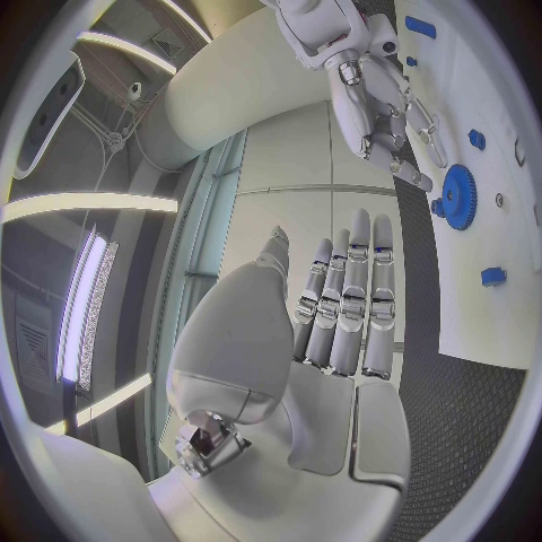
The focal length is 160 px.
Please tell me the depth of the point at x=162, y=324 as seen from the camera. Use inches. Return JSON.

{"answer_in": 55.7}

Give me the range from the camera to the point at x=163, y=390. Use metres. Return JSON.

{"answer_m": 1.261}

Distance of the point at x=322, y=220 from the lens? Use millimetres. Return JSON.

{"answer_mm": 909}

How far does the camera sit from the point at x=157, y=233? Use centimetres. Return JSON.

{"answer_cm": 162.5}

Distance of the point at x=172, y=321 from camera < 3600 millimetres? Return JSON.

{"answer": true}

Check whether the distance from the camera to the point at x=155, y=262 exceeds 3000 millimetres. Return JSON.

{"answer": false}

